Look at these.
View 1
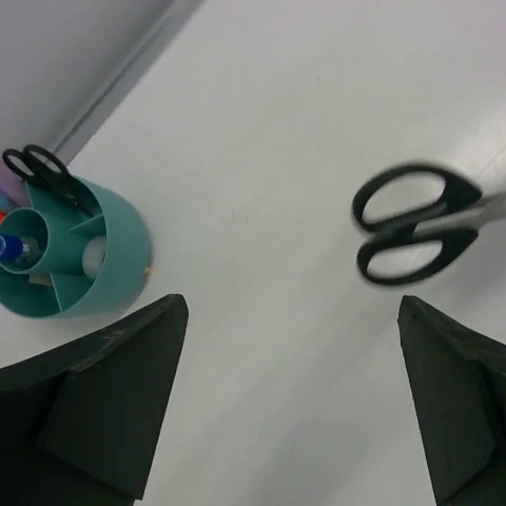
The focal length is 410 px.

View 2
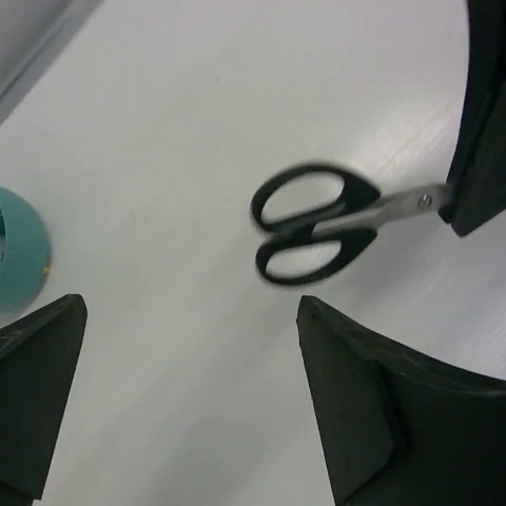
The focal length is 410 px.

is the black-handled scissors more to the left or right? right
